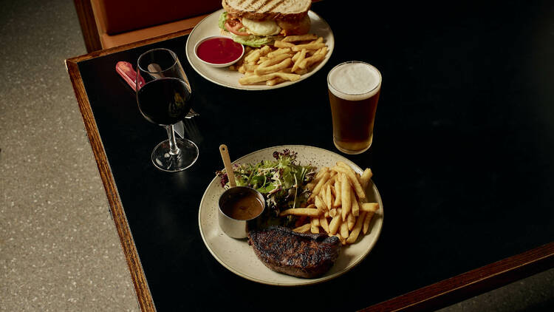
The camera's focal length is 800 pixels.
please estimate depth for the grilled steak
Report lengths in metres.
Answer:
1.08 m
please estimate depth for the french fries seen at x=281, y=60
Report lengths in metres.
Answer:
1.38 m
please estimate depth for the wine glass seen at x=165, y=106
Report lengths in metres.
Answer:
1.21 m
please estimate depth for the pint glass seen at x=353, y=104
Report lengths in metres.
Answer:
1.19 m
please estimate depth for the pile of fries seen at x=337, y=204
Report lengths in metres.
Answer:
1.12 m
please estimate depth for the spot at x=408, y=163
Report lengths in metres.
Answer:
1.25 m
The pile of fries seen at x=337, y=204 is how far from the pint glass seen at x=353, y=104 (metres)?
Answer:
0.16 m
